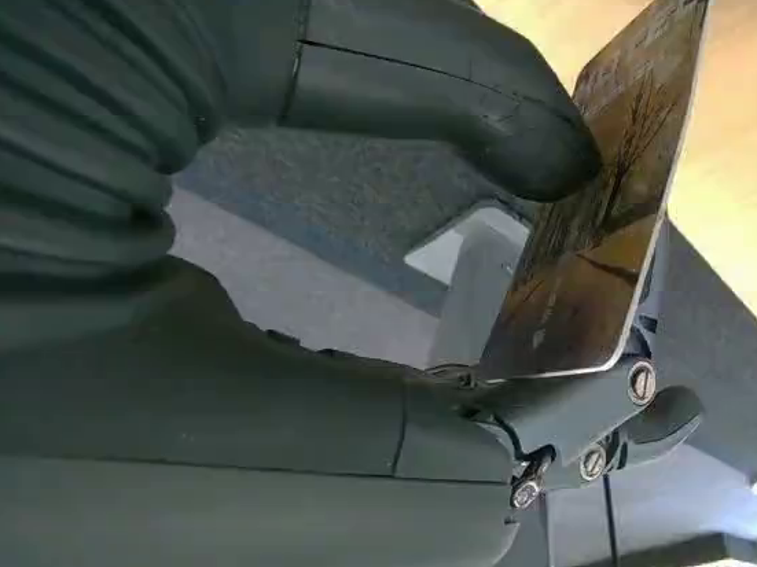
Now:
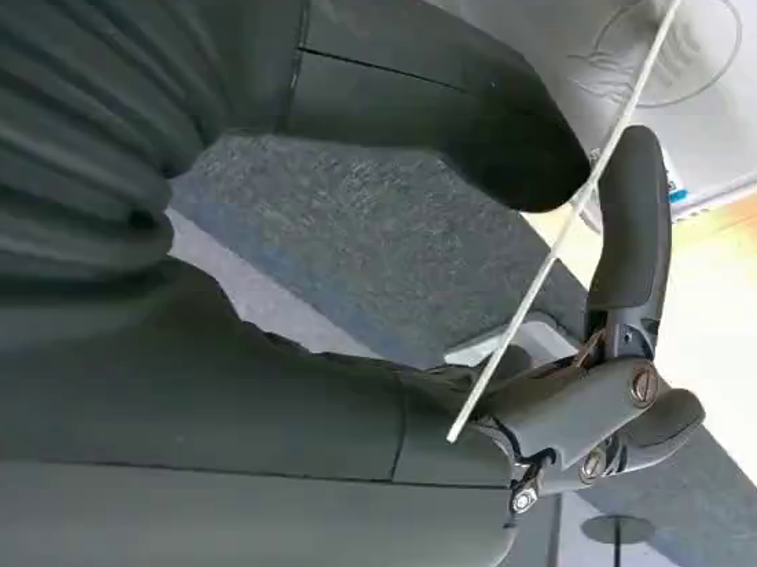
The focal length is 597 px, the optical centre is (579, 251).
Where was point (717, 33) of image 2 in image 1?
out of view
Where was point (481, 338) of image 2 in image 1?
[437, 234]
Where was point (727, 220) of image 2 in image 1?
out of view
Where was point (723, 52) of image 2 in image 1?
out of view
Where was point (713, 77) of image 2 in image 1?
out of view
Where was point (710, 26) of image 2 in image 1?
out of view
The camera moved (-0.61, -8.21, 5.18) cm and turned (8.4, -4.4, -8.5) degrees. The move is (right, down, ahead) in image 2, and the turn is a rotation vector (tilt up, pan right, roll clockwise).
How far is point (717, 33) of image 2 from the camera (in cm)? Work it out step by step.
Match in image 1: out of view, so can't triangulate
Depth ~ 13.1 cm
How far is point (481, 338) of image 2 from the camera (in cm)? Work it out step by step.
Match in image 1: (437, 234)
Lens distortion: small
Without the rotation = (437, 234) rotated by (-8.4, 4.4, 8.5) degrees = (482, 304)
Parallax in y = 304 - 338 = -34 px
Pixels from centre = 304 - 251 = 53 px
Depth = (focal length * move down - pixels from centre * move ahead) / parallax = (597 * (-8.21) - 53 * 5.18) / (-34) = (-4901.37 - 274.54) / (-34) = -5175.91 / (-34) = 152.2 cm
